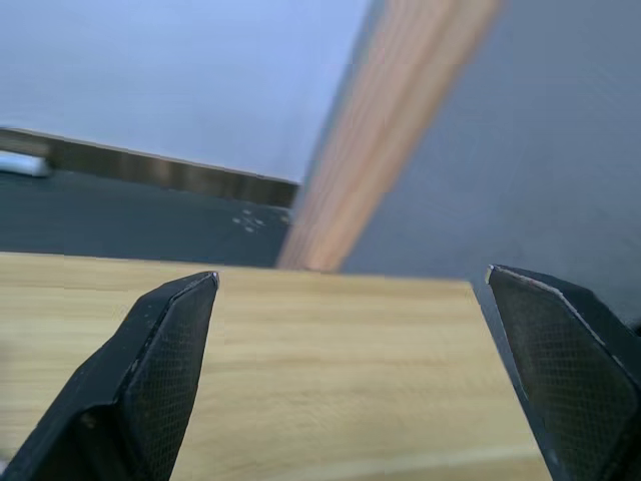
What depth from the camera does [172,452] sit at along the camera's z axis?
0.246 ft

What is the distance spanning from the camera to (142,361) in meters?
0.063

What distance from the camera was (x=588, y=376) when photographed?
0.219 feet

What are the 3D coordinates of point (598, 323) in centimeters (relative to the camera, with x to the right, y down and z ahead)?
(4.9, 1.5, 6.8)

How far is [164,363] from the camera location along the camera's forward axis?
0.070m

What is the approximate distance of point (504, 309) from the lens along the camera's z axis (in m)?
0.100

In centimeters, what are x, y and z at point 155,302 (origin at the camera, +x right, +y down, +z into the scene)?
(-3.2, 1.2, 7.6)

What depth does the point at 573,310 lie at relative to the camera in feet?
0.236

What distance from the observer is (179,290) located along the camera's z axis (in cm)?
8.2

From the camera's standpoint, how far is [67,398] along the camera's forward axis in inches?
2.30

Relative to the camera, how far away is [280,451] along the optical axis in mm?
158

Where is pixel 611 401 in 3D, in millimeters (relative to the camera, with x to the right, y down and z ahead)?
(46, 26, 62)

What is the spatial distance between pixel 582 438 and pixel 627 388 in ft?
0.051

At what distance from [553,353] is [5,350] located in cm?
19.7
